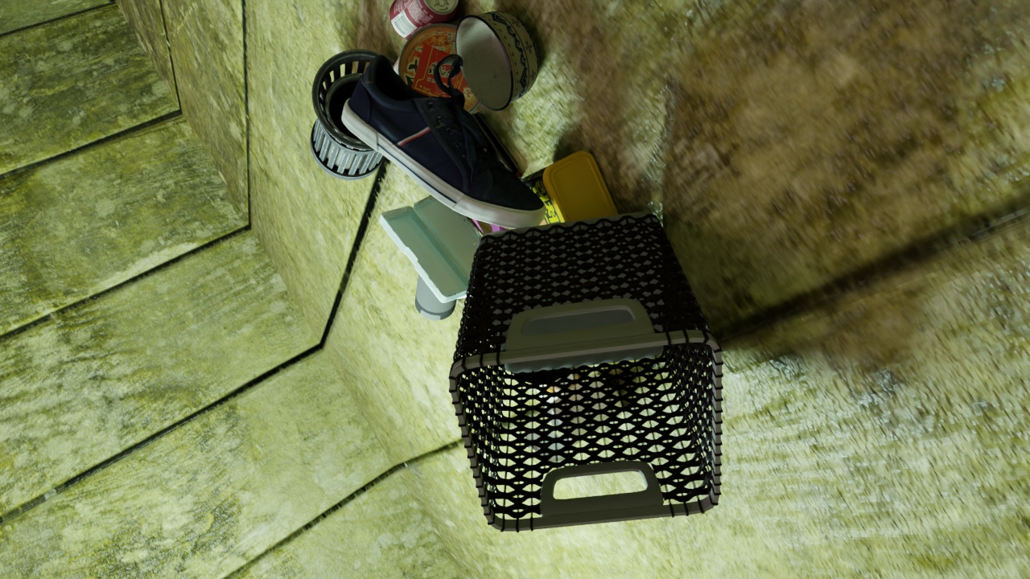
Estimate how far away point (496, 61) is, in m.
0.868
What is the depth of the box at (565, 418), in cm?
112.4
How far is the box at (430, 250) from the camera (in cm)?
123.4
